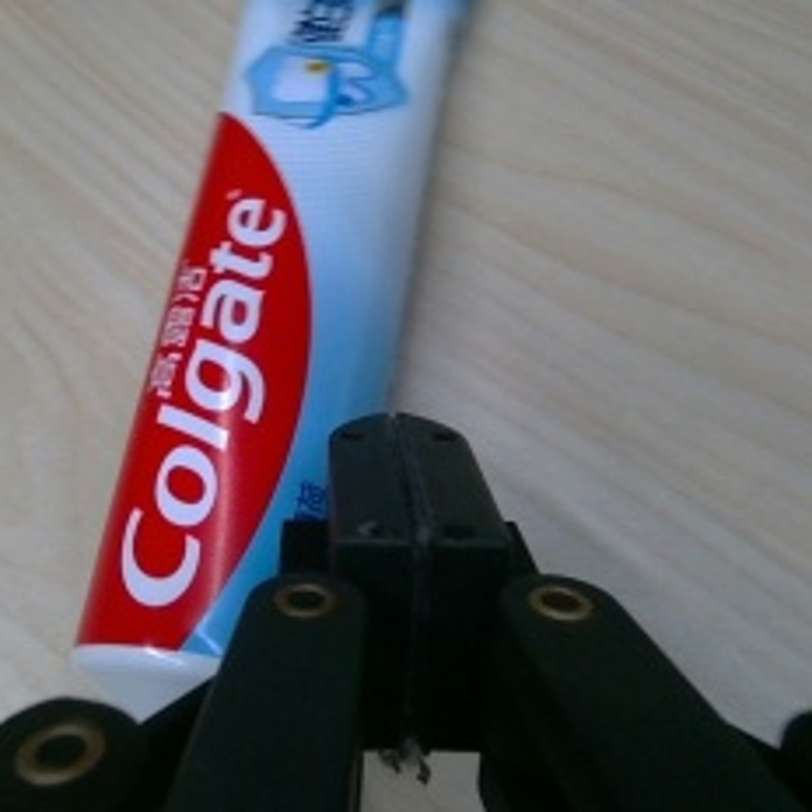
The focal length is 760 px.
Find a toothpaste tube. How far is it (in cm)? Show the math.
Pixel: (274, 341)
Endpoints: (161, 321), (387, 382)
Apparent size = sqrt((387 - 161)^2 + (382 - 321)^2) = 234 px
Physical size ≈ 4.1 cm
Distance from the camera = focal length * physical size / apparent size = 760 * 4.1 / 234 = 13.3 cm
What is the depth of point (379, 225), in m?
0.140
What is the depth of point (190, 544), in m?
0.117
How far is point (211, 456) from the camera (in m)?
0.122
